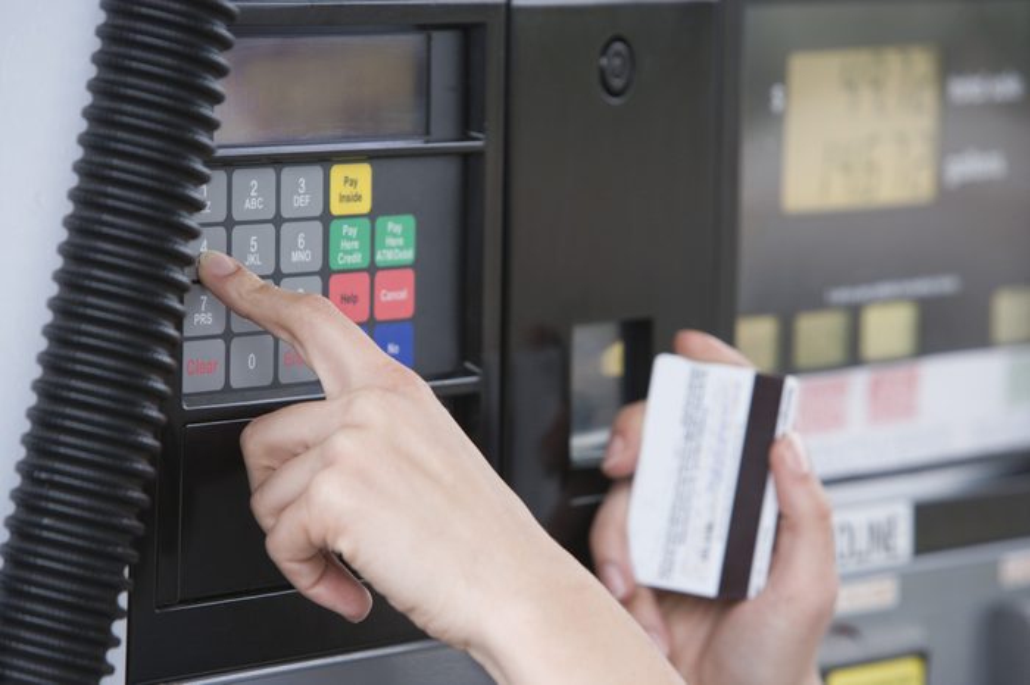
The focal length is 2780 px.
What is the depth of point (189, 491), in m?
0.961
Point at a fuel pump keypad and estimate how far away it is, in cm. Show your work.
Pixel: (303, 263)
Edge pixels: (183, 363), (412, 213)
Span in pixels = sqrt((412 - 183)**2 + (363 - 213)**2) = 274 px
Physical span ~ 9.6 cm
Depth = focal length * physical span / span in pixels = 2780 * 9.6 / 274 = 97.4 cm
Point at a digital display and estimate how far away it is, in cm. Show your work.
Pixel: (324, 88)
Edge pixels: (218, 108), (425, 80)
Span in pixels = sqrt((425 - 218)**2 + (108 - 80)**2) = 209 px
Physical span ~ 7.3 cm
Depth = focal length * physical span / span in pixels = 2780 * 7.3 / 209 = 97.1 cm
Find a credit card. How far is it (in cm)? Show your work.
Pixel: (708, 478)
Edge pixels: (693, 593), (720, 366)
Span in pixels = sqrt((720 - 693)**2 + (593 - 366)**2) = 229 px
Physical span ~ 8.7 cm
Depth = focal length * physical span / span in pixels = 2780 * 8.7 / 229 = 105.6 cm
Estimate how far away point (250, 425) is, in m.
0.948
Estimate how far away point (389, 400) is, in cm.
91.6
